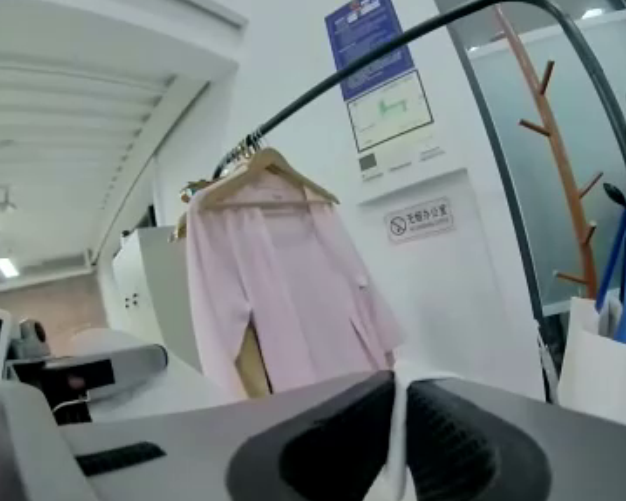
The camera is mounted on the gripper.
est. distance the surface at x=232, y=178 to the surface at x=571, y=60: 137.5 centimetres
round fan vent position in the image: no round fan vent in view
wooden coat stand position in the image: x=560, y=164
lens-to-surface at x=536, y=205 distance: 81.1 centimetres
